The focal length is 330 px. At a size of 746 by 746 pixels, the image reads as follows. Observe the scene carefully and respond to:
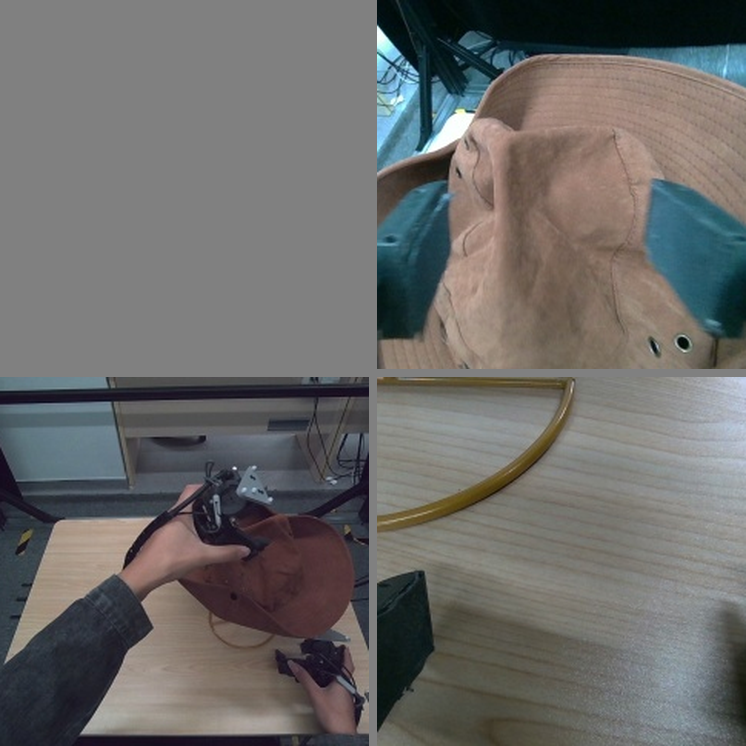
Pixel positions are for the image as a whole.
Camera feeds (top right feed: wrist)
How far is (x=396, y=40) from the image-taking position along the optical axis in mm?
1238

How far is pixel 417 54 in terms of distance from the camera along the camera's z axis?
1.22 m

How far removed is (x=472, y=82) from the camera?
151.2 cm

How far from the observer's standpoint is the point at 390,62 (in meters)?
1.54

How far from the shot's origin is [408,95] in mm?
1628
